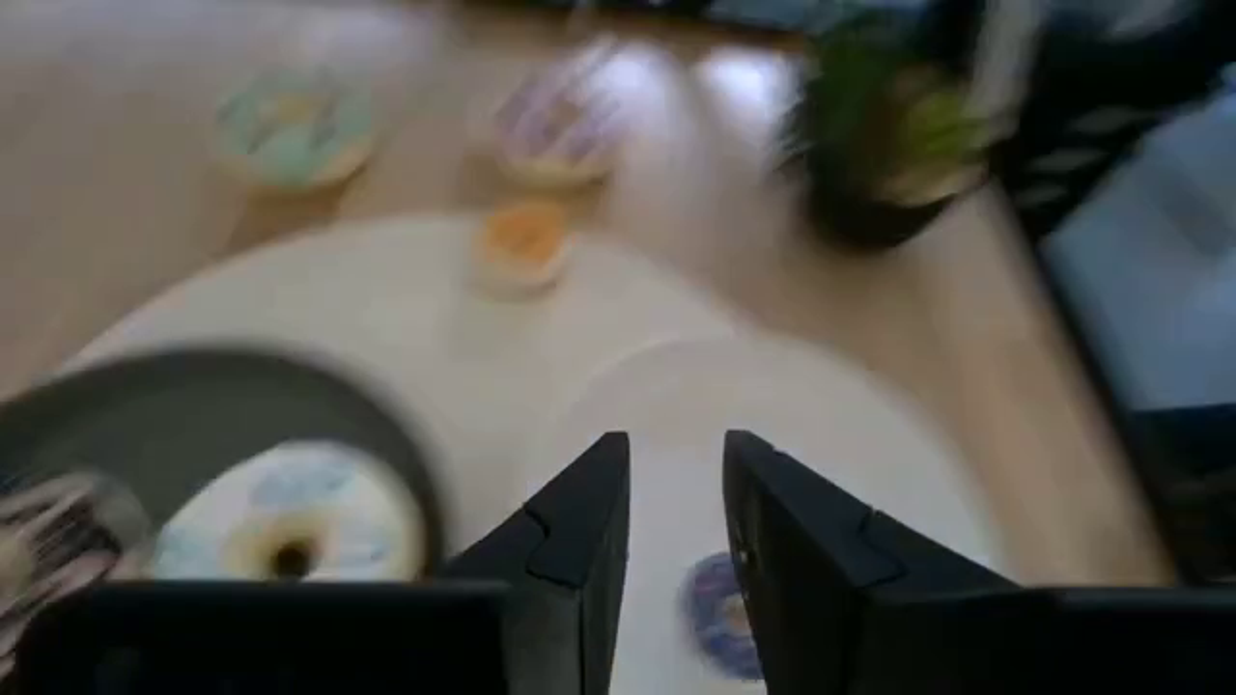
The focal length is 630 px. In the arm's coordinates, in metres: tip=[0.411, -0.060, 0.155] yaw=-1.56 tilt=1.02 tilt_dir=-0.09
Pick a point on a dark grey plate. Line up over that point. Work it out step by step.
Dark grey plate: pixel (157, 417)
Where the gripper would land: (587, 662)
Gap right in the image ≈ -0.180 m
Gap up in the image ≈ 0.082 m
Image right, in the arm's axes = (cos(yaw), sin(yaw)) = (cos(-1.56), sin(-1.56)) = (0.011, -1.000)
Image up, in the arm's axes = (-sin(yaw), cos(yaw)) = (1.000, 0.011)
Move = gap right · image right + gap up · image up = -0.180 · (0.011, -1.000) + 0.082 · (1.000, 0.011) = (0.080, 0.181) m
Goal = tip + move = (0.411, -0.060) + (0.080, 0.181) = (0.491, 0.121) m
Length of the move = √(0.080² + 0.181²) = 0.198 m
Lined up already (within 0.02 m)? 0.198 ≥ 0.02, so no
